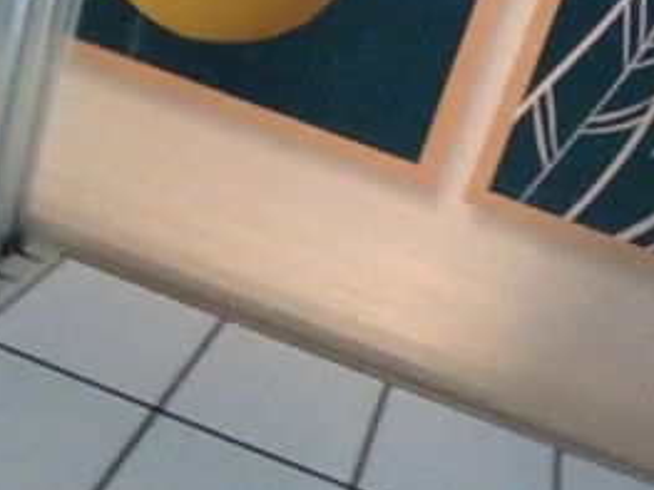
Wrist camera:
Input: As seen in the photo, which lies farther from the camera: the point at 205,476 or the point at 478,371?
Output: The point at 478,371
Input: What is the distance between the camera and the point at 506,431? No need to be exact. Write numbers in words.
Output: Fifty-five centimetres
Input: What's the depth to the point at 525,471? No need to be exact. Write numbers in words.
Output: Fifty-three centimetres
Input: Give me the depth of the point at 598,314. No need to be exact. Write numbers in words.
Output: Fifty-six centimetres
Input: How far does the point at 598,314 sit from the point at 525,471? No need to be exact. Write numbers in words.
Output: Ten centimetres
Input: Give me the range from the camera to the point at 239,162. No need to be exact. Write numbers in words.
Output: Fifty-eight centimetres
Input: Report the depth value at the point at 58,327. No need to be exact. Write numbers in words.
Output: Fifty-two centimetres
